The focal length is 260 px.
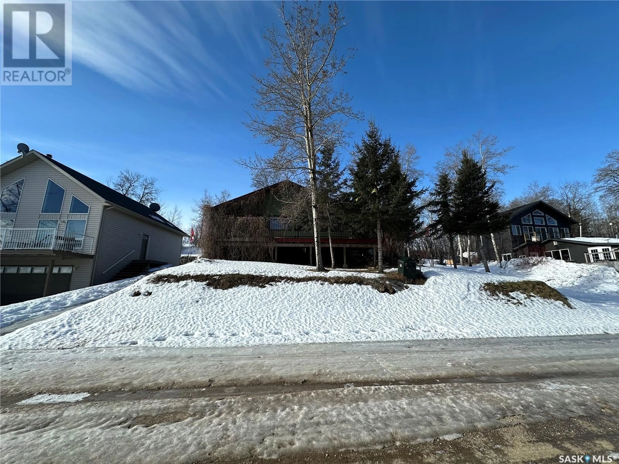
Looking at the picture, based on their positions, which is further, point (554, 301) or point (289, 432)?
point (554, 301)

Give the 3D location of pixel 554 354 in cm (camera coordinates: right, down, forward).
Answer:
(488, 244, 512)

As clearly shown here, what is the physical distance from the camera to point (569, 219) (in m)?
35.8

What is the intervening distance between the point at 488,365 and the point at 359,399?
9.06ft

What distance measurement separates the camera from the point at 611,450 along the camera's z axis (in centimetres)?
234

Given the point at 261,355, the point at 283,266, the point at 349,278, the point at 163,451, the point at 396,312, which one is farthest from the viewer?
the point at 283,266

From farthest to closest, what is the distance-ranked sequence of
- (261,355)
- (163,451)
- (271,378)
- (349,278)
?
(349,278) > (261,355) > (271,378) > (163,451)

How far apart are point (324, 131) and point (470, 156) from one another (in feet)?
58.9

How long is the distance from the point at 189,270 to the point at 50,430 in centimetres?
872

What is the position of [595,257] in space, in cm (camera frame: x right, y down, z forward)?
(2893, 254, 2603)

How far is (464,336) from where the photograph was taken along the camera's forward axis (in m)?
6.41

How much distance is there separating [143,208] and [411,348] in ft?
74.8

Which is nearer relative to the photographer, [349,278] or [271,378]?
[271,378]

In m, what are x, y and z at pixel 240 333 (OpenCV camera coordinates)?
(-1.71, 2.52, 6.38)

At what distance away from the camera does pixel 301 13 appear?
39.3 feet

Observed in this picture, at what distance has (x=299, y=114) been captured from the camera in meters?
13.4

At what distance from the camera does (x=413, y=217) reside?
40.1ft

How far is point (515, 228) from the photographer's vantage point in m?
34.1

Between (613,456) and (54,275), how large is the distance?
2092 cm

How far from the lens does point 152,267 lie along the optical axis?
706 inches

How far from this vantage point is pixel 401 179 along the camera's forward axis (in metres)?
11.8

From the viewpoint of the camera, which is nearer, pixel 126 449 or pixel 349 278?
pixel 126 449

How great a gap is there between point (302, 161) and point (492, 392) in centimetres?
1161
